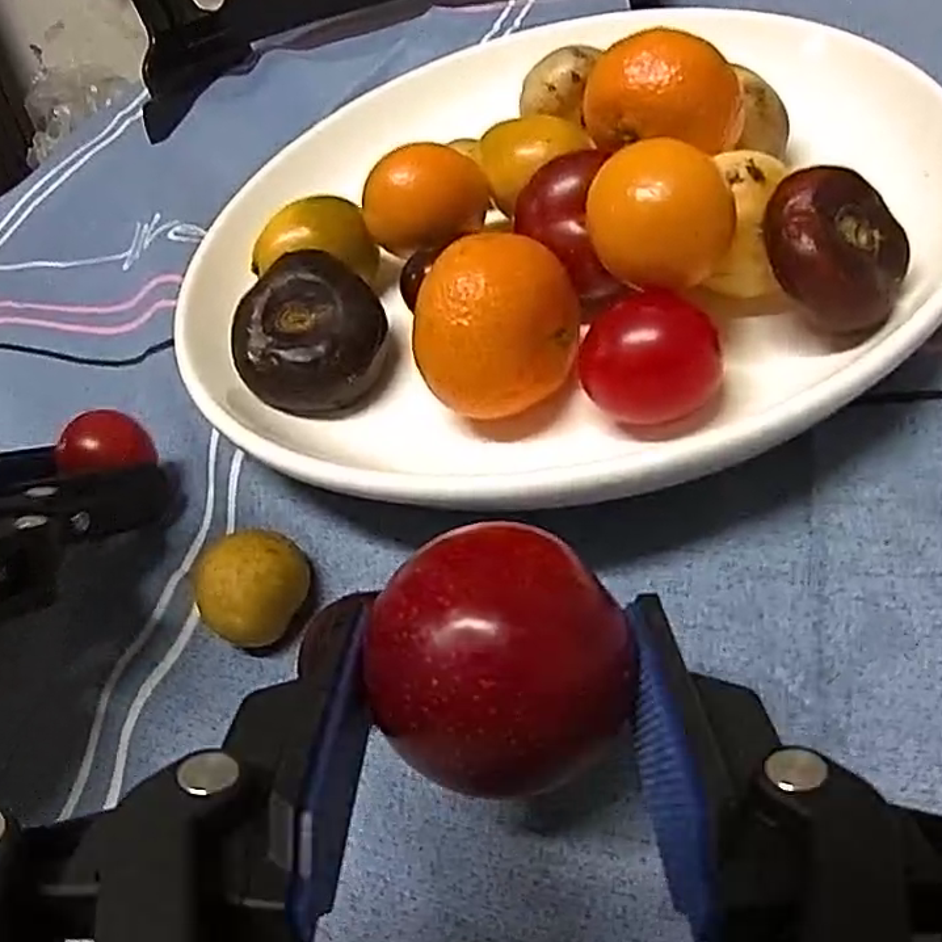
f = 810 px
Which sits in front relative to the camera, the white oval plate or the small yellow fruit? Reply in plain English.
The small yellow fruit, it seems.
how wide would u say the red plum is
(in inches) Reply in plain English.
Probably around 1.4 inches.
